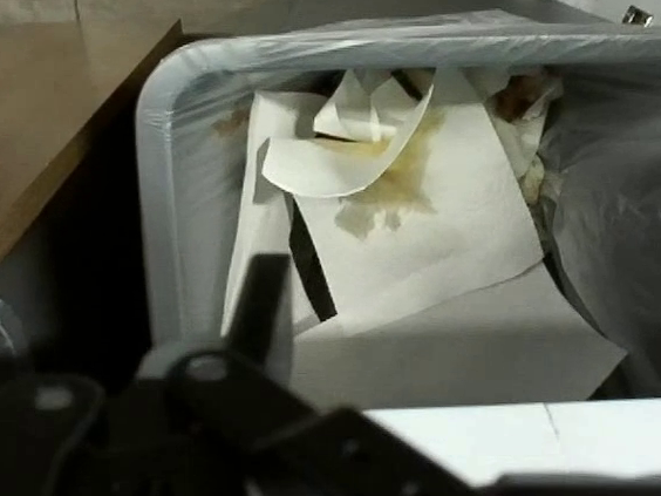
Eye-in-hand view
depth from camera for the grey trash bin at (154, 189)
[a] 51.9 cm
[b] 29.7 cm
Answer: [a]
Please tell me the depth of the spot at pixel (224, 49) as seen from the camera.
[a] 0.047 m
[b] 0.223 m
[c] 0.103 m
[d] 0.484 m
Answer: [d]
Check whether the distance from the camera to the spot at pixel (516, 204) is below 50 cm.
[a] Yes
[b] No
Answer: [b]
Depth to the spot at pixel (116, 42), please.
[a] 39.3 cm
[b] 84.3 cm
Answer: [b]
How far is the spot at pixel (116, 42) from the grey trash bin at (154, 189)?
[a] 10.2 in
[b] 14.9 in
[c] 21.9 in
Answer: [b]
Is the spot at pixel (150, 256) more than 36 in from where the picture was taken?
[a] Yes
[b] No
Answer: [b]
